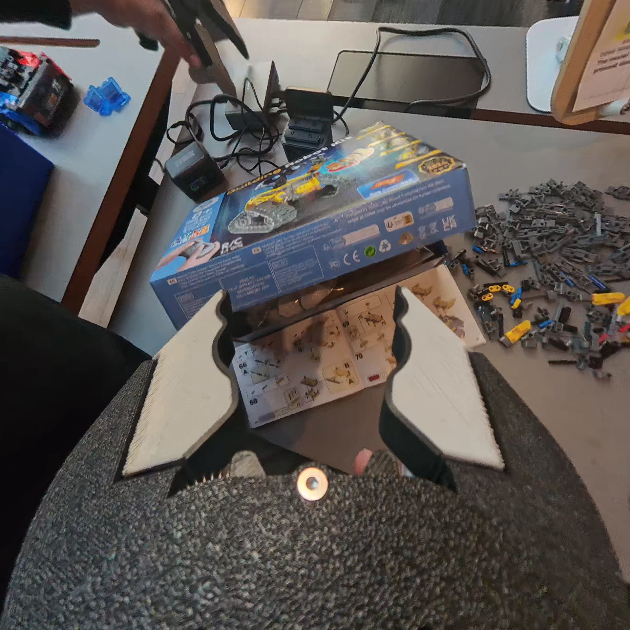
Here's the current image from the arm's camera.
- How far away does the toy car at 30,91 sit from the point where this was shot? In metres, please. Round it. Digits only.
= 0.43
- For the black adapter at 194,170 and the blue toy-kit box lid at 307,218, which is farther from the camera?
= black adapter
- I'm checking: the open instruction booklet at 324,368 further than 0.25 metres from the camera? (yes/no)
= Yes.
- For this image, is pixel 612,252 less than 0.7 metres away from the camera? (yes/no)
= Yes.
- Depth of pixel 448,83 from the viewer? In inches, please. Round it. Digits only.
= 17
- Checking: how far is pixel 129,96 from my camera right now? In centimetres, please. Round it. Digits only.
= 46
